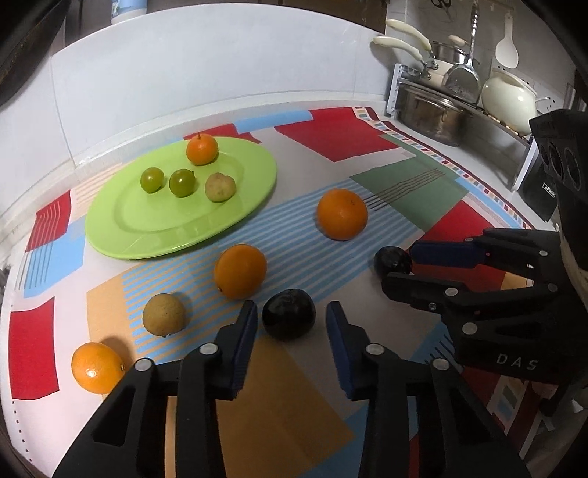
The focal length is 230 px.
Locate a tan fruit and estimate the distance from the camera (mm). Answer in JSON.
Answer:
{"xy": [219, 186], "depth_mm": 182}

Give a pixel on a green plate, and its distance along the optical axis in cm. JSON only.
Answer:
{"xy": [147, 235], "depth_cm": 16.0}

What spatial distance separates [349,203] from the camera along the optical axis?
15.9 cm

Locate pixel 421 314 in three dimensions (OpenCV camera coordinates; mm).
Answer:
(92, 46, 135)

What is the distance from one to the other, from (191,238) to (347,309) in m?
0.117

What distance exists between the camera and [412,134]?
1.382ft

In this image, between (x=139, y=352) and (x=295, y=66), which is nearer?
(x=139, y=352)

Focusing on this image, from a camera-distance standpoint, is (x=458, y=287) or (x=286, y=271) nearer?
(x=458, y=287)

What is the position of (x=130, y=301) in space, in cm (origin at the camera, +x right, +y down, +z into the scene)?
(-11.8, 3.8, 13.1)

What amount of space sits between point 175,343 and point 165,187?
17.6 cm

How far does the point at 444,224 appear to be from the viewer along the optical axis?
204 mm

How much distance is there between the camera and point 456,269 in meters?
0.161

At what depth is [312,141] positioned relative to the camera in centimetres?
31.8

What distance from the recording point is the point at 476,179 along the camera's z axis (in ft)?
1.008

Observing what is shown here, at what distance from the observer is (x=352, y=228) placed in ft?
0.526

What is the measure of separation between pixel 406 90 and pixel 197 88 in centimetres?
48.0

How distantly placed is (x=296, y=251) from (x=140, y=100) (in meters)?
0.322

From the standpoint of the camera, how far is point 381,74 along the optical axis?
1.393 feet

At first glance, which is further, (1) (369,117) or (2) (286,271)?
(1) (369,117)
